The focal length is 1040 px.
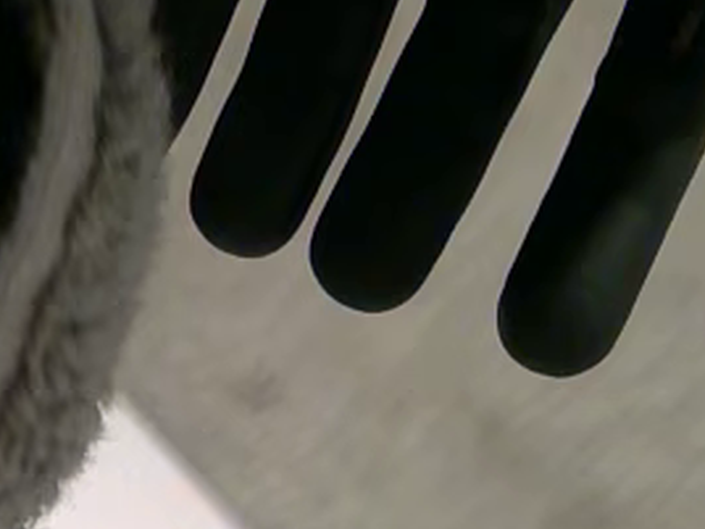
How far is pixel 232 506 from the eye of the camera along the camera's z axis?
0.65 meters

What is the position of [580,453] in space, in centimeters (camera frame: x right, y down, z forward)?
(12.5, 10.6, 58.5)

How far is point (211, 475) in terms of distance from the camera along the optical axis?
2.133 ft

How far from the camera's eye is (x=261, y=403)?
0.64 meters

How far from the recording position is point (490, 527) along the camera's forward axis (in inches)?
23.69

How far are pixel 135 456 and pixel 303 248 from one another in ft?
0.52

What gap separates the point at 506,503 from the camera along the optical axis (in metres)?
0.60

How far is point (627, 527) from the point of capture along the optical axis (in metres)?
0.58

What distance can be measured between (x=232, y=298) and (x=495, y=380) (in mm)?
166

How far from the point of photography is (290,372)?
2.071 feet

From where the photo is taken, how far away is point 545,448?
591 mm

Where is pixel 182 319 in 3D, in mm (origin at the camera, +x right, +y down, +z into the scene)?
(-108, 35, 649)

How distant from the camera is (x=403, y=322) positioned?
2.002 ft

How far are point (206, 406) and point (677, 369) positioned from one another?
0.28 meters

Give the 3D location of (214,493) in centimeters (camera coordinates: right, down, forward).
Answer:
(-8.8, 14.6, 64.9)
